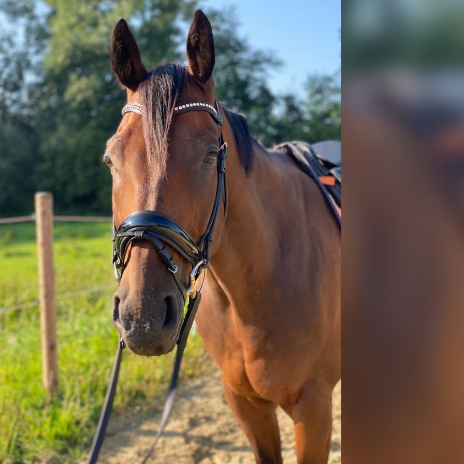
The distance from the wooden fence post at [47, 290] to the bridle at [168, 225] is 2.11 metres.
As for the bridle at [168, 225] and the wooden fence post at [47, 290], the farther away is the wooden fence post.
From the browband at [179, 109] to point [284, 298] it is 0.71 metres.
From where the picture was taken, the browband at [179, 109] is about 1.80 metres away.
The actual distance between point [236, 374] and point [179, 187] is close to 0.79 metres.
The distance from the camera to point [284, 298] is 2.15 metres.
